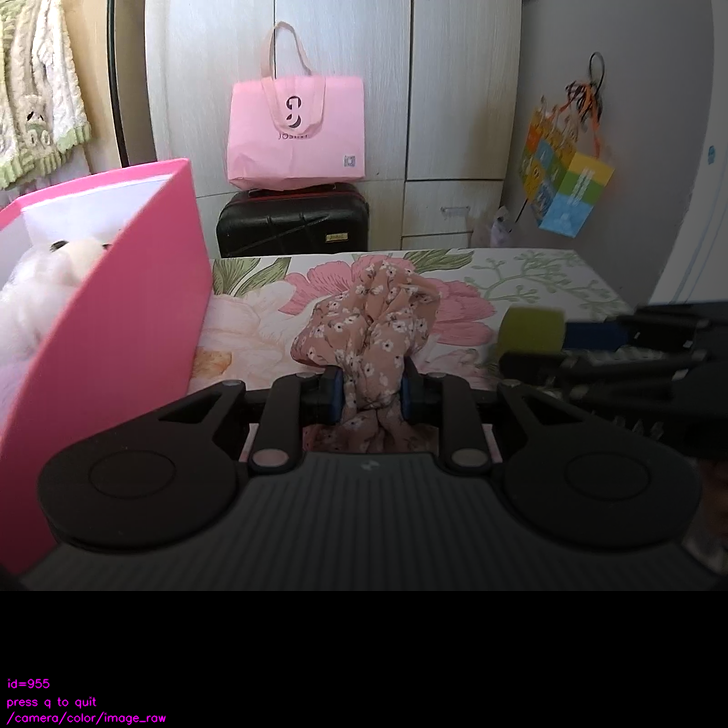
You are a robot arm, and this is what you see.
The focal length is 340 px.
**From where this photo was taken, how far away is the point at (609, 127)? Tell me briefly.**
Looks like 53 cm.

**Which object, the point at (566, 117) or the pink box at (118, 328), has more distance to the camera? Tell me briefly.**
Looks like the point at (566, 117).

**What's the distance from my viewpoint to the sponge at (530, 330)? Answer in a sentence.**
I'd estimate 17 cm.

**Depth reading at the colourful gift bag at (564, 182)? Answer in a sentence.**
I'd estimate 58 cm.

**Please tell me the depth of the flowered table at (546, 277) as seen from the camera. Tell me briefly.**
31 cm, roughly.

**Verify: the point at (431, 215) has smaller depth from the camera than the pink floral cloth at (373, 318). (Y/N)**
N.

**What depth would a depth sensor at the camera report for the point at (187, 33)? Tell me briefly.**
Somewhere near 59 cm.

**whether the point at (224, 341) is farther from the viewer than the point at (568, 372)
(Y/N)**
Y.

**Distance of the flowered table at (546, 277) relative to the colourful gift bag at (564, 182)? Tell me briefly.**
Just about 40 cm.

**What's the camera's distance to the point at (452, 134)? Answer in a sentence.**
The camera is 90 cm from the point at (452, 134).

